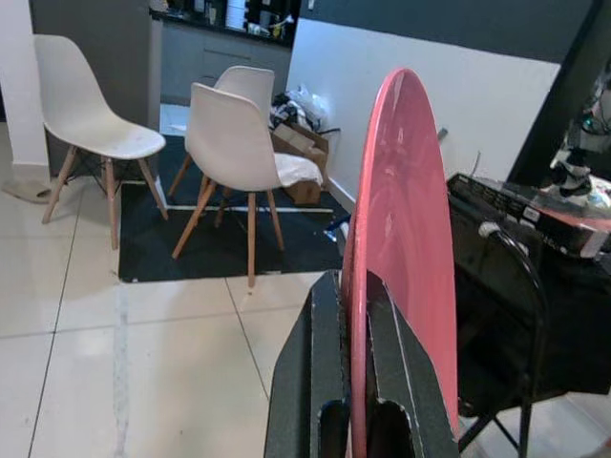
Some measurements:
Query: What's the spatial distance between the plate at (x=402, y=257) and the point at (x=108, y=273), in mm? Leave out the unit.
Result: 1290
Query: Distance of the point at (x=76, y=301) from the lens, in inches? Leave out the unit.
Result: 44.4
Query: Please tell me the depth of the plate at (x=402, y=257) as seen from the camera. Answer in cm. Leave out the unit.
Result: 18.3
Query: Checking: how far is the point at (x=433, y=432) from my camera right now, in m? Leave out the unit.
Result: 0.062
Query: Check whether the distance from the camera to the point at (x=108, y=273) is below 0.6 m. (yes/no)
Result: no
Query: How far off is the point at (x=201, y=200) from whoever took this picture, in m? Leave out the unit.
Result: 1.370
